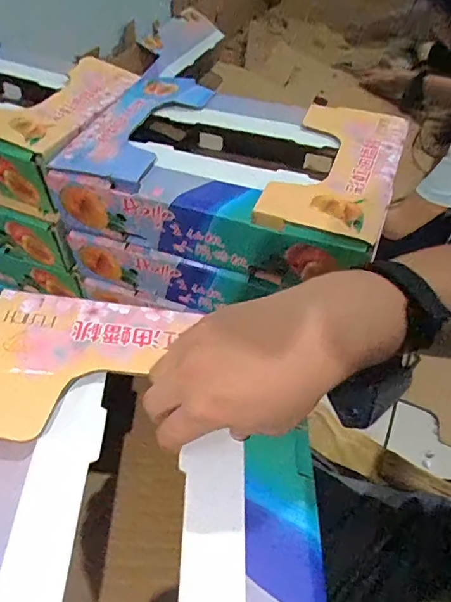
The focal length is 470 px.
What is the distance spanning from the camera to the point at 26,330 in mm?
351

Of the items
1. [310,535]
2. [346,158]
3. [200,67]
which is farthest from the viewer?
[200,67]

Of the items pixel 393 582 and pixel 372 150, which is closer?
pixel 393 582

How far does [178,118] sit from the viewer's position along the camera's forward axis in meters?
0.644

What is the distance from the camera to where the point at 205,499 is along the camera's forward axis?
0.314m

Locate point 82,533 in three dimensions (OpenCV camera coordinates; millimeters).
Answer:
(-108, 176, 357)

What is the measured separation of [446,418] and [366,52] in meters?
1.057

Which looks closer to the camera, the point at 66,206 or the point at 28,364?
the point at 28,364

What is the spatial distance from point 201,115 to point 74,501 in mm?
528

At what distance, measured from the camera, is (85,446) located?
316 mm

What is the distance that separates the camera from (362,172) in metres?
0.546

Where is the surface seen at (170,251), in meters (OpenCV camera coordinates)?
(-0.071, -0.062, 0.599)

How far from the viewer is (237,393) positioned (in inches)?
10.40

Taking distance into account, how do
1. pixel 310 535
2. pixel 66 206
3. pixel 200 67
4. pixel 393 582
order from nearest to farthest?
pixel 310 535 < pixel 393 582 < pixel 66 206 < pixel 200 67

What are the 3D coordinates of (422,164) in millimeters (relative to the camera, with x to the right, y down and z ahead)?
(518, -358, 1234)

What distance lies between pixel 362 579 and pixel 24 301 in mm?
349

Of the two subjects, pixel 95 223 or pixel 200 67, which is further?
pixel 200 67

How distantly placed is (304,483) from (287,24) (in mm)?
1389

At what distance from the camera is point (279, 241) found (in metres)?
0.504

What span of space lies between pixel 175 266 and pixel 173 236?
0.057 m

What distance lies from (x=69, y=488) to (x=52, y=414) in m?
0.050

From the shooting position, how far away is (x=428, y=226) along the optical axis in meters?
1.048

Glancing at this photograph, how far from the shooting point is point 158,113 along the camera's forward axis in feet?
2.114
